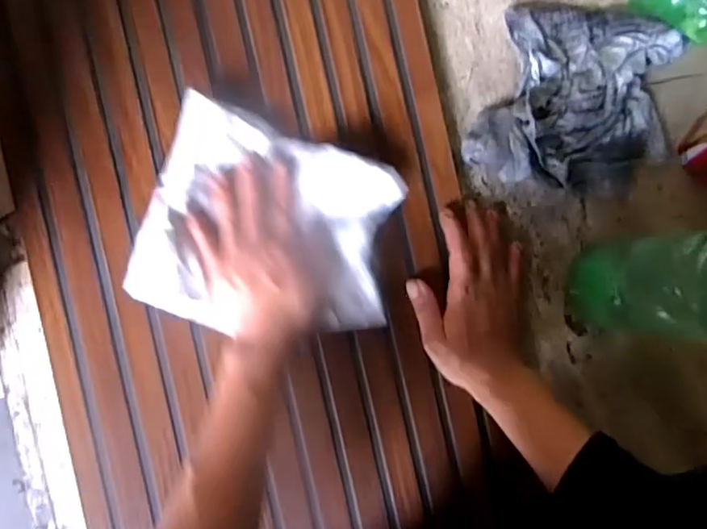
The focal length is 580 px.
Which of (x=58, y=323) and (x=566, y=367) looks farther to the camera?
(x=566, y=367)

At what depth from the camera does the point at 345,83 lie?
503 millimetres

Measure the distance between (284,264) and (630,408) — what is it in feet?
1.158

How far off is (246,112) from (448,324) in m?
0.246

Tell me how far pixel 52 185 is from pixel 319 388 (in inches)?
11.05

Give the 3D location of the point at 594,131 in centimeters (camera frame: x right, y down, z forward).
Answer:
(21.8, -12.1, 52.3)

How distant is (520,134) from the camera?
0.500 meters

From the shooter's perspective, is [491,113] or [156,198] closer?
[156,198]

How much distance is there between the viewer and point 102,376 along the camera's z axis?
0.480 m

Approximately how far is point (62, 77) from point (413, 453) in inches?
17.21

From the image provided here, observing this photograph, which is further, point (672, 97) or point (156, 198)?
point (672, 97)

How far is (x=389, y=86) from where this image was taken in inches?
19.89

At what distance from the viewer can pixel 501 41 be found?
20.90 inches

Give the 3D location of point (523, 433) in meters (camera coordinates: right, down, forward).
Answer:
(0.129, 0.129, 0.439)

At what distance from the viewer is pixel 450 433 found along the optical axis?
1.659 feet

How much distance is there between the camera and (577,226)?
53.9cm

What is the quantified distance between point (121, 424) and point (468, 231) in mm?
337

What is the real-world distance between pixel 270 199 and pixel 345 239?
0.233 feet

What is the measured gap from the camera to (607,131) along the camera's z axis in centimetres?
52.4

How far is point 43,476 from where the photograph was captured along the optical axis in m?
0.488

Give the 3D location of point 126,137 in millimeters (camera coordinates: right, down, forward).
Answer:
(-192, -107, 488)
